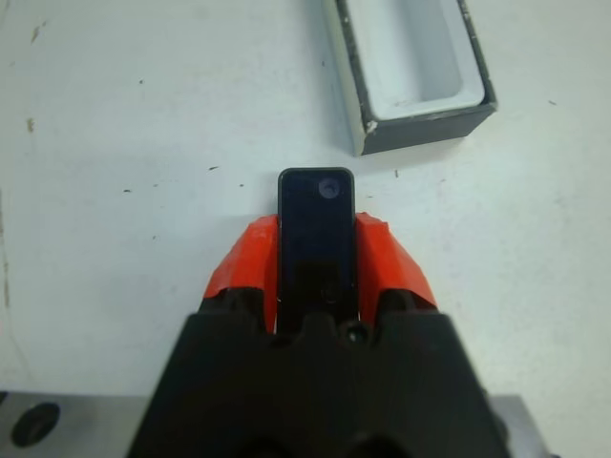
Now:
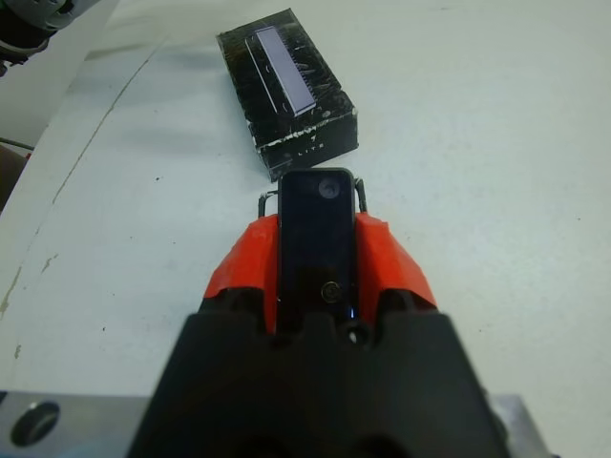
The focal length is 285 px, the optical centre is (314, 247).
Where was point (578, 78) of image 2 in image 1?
out of view
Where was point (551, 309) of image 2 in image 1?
[573, 31]
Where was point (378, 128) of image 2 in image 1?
out of view
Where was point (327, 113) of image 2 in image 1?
out of view
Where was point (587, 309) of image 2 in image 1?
[597, 32]
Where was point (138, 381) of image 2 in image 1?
[204, 124]
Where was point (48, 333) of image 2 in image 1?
[66, 99]
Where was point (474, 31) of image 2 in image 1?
out of view
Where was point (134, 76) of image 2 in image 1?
out of view
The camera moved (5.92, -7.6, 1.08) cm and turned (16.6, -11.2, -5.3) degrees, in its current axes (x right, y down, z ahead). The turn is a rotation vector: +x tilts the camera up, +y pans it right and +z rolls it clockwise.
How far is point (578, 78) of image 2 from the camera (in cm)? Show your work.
In image 1: out of view, so can't triangulate
Depth ≈ 15.5 cm
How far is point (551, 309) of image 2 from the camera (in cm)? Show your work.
In image 1: (573, 31)
Lens distortion: too large to triangulate
Depth ≈ 11.1 cm
